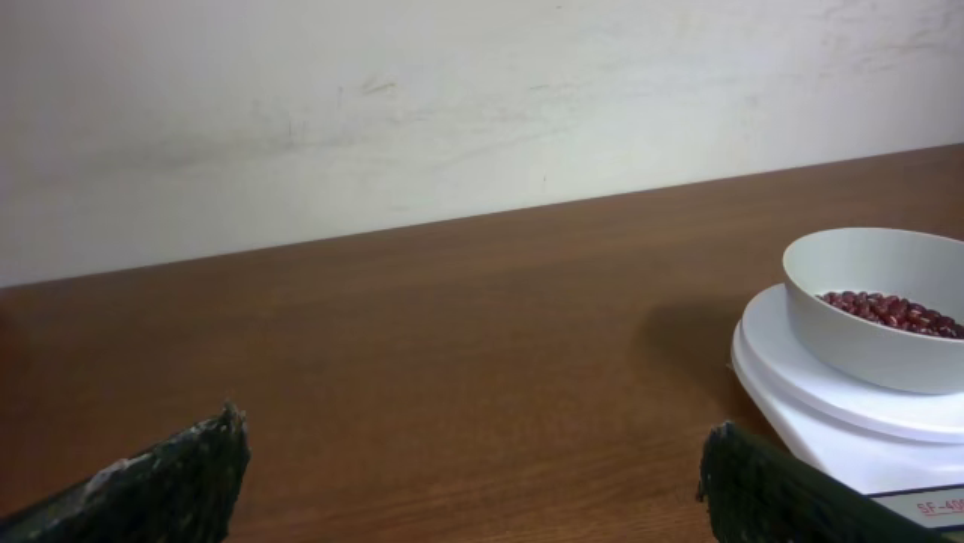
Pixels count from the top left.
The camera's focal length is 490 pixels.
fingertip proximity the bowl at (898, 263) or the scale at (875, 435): The scale
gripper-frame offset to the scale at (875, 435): 0.207 m to the right, 0.116 m down, 0.121 m forward
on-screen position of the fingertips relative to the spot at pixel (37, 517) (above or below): Above
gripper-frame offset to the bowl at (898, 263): 0.270 m to the right, 0.061 m down, 0.215 m forward
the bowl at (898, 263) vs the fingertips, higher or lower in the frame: Higher
